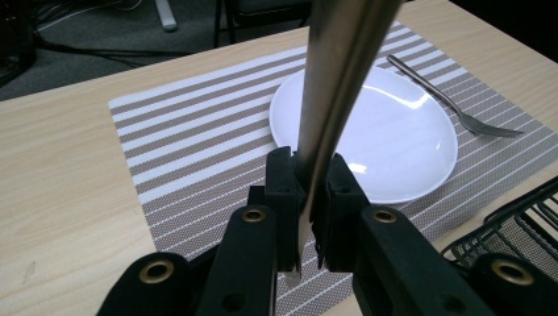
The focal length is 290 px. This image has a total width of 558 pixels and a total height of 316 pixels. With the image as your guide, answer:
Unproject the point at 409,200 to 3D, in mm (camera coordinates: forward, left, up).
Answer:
(274, -126, -41)

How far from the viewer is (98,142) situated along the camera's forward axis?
29.6 centimetres

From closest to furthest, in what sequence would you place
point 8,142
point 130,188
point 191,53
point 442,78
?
1. point 130,188
2. point 8,142
3. point 442,78
4. point 191,53

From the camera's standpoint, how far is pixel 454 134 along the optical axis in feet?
0.99

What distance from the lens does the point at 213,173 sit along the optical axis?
28.2 centimetres

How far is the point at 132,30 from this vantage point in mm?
1533

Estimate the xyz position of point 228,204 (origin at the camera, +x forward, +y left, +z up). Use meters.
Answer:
(0.262, 0.047, -0.043)

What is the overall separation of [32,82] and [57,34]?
0.37 meters

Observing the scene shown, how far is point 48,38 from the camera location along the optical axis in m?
1.45

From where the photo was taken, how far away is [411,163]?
29.3cm

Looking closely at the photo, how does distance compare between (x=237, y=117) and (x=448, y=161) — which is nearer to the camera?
(x=448, y=161)

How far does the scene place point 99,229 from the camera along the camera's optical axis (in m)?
0.24

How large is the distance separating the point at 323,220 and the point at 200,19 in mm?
1803

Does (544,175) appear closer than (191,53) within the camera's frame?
Yes

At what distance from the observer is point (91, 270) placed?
0.734 feet

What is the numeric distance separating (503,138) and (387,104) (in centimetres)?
13.6

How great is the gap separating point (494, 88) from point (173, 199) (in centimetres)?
42.4

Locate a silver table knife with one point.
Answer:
[336, 84]
